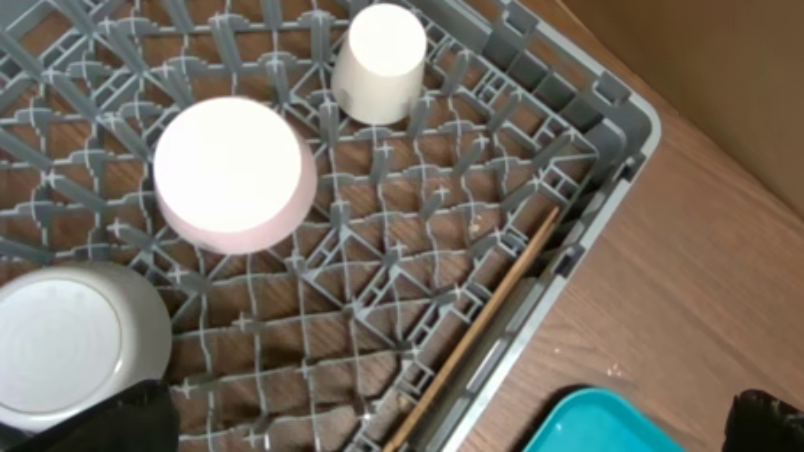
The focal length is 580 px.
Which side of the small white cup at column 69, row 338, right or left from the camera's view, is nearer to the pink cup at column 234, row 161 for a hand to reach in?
Right
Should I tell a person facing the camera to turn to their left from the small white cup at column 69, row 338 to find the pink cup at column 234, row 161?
Yes
